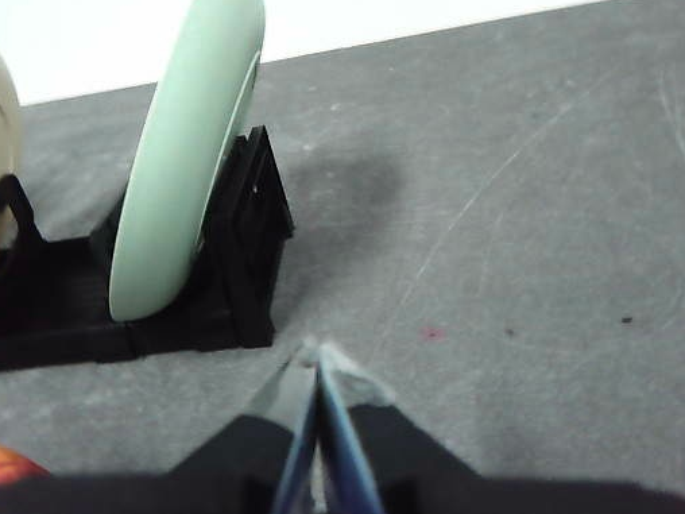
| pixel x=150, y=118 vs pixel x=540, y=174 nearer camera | pixel x=150, y=118 |
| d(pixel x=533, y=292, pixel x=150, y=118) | 208 mm |
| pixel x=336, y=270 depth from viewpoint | 370 mm |
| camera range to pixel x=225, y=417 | 291 mm |
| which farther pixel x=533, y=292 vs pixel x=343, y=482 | pixel x=533, y=292 |
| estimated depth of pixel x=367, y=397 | 104 mm |
